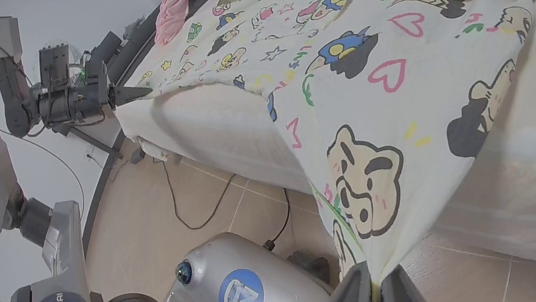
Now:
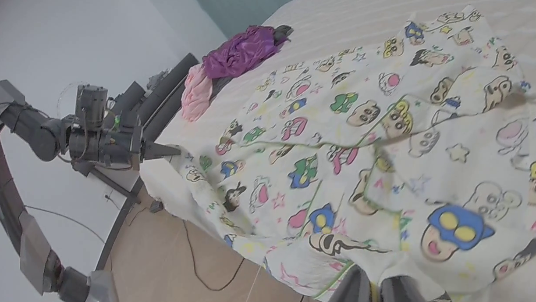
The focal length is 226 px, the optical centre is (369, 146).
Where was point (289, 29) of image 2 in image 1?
out of view
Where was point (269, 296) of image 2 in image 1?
[251, 227]
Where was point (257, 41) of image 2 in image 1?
out of view
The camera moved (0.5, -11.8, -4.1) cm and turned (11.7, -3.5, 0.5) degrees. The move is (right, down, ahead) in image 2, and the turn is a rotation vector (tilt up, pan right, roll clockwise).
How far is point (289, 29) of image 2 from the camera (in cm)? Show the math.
Match in image 1: out of view, so can't triangulate
Estimated depth ≈ 79.6 cm
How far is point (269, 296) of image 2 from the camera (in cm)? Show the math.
Match in image 1: (251, 227)
Lens distortion: too large to triangulate
Estimated depth ≈ 62.6 cm
